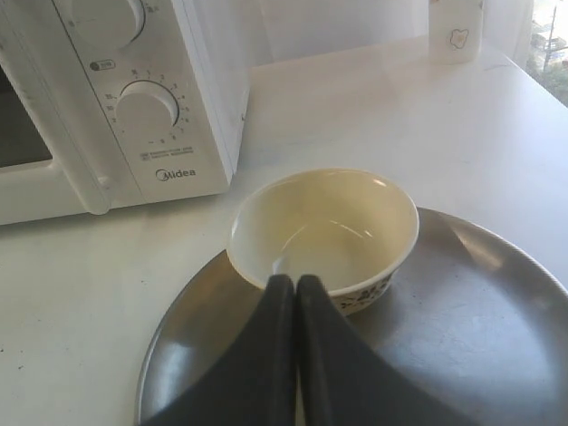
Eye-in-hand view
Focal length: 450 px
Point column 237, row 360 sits 8 centimetres from the camera.
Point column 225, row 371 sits 7 centimetres from the camera.
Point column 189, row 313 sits 33 centimetres from the camera.
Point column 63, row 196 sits 42 centimetres from the camera.
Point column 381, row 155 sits 46 centimetres from the camera.
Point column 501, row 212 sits 36 centimetres from the camera.
